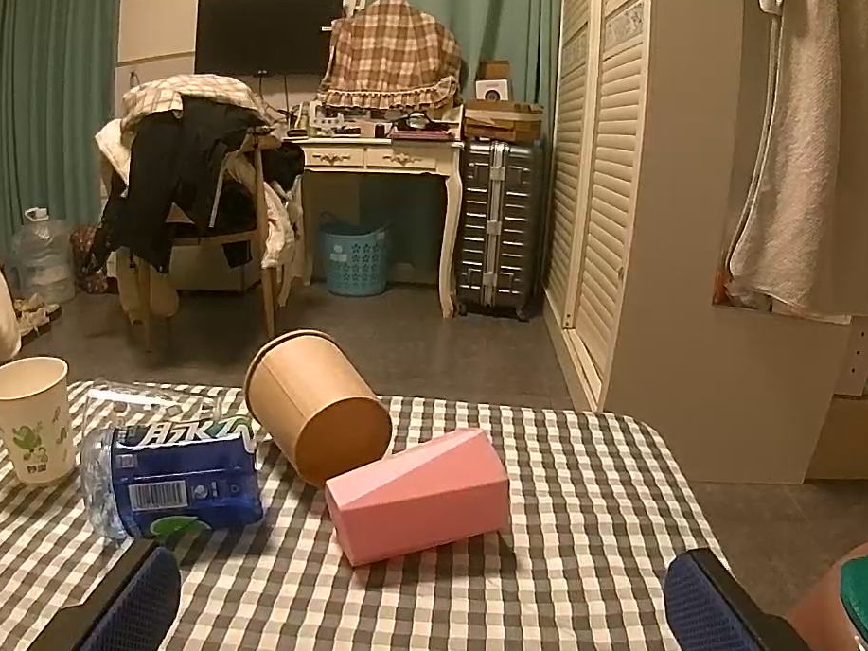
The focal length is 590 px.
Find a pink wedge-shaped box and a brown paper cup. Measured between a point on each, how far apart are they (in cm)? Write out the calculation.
Pink wedge-shaped box: pixel (443, 488), depth ≈ 31.7 cm
Brown paper cup: pixel (307, 390), depth ≈ 37.8 cm
Offset across the image ≈ 10.2 cm
Depth offset = 37.8 - 31.7 = 6.1 cm
Total distance = sqrt(offset across the image^2 + depth offset^2) = sqrt(10.2^2 + 6.1^2) = 11.9 cm
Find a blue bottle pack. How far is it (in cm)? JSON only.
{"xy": [149, 471], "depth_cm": 30.5}
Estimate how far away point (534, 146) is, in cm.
212.2
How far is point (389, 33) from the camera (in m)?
2.226
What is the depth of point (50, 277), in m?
2.296
